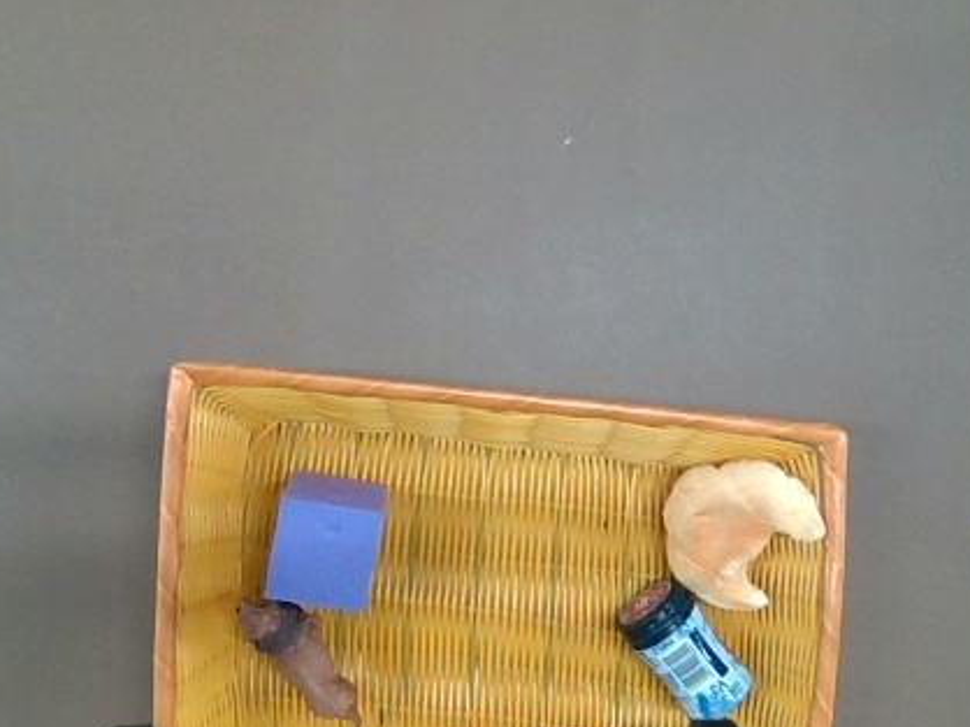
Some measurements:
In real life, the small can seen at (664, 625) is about 3.4 in long.
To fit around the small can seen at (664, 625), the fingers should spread 1.6 in.
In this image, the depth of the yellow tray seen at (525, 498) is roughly 22.7 in.
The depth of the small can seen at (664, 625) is 21.3 in.
